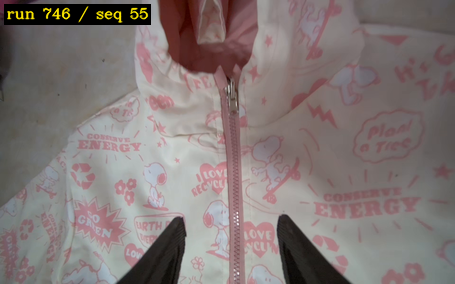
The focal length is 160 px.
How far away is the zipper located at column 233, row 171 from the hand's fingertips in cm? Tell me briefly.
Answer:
The gap is 6.6 cm.
